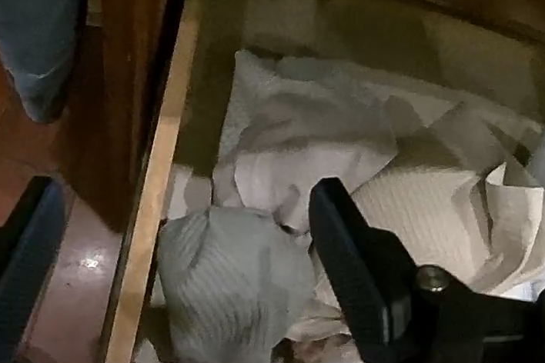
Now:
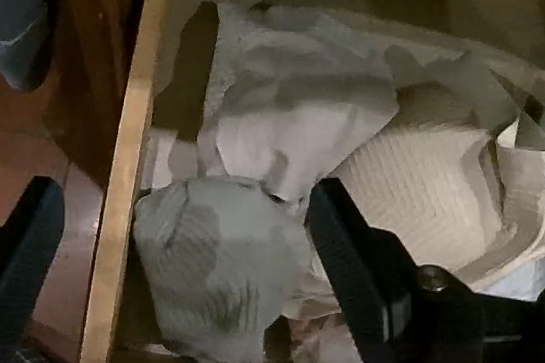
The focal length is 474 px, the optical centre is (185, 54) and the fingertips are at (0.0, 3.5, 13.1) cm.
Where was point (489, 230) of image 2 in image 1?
[477, 259]
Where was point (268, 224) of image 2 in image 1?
[279, 252]
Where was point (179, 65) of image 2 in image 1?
[198, 107]
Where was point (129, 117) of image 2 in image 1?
[160, 149]
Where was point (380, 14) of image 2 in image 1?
[382, 67]
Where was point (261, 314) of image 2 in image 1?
[269, 335]
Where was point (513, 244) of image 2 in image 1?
[499, 270]
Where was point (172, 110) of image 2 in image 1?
[189, 147]
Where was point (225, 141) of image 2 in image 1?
[242, 175]
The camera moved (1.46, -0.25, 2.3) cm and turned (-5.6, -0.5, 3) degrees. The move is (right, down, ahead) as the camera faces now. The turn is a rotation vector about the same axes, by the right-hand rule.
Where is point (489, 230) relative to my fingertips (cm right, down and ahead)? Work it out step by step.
In image 1: (477, 259)
Lens distortion: too large to triangulate
Depth by eye ~ 15.9 cm
Right of the camera ~ 12.8 cm
Down from the camera ~ 7.4 cm
Offset = (right, down, depth) - fingertips = (12.8, 7.4, 15.9) - (0.0, 3.5, 13.1) = (12.8, 3.9, 2.8) cm
Between the fingers? no
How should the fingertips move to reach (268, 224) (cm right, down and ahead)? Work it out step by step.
In image 1: (279, 252)
Lens distortion: too large to triangulate
Depth by eye ~ 18.4 cm
Right of the camera ~ 3.4 cm
Down from the camera ~ 7.0 cm
Offset = (right, down, depth) - fingertips = (3.4, 7.0, 18.4) - (0.0, 3.5, 13.1) = (3.4, 3.5, 5.3) cm
Between the fingers? no
